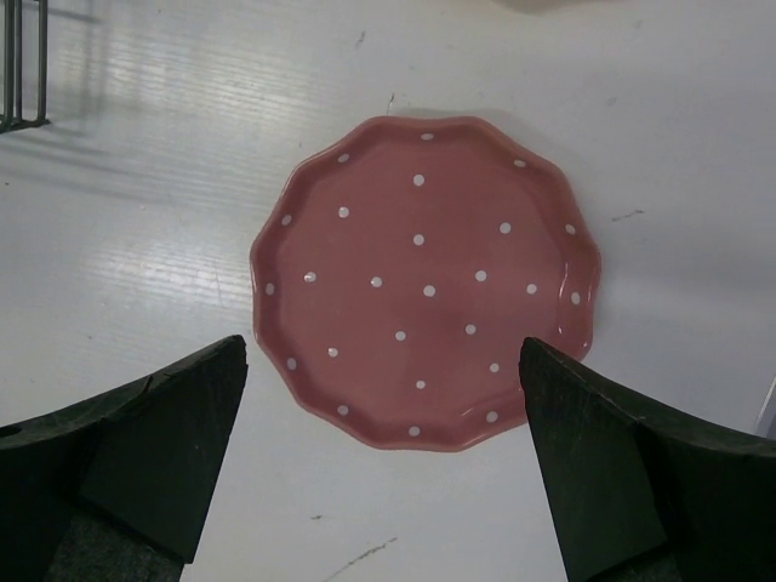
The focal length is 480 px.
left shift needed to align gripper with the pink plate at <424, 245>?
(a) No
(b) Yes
a
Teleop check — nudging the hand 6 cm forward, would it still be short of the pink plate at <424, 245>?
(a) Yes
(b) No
a
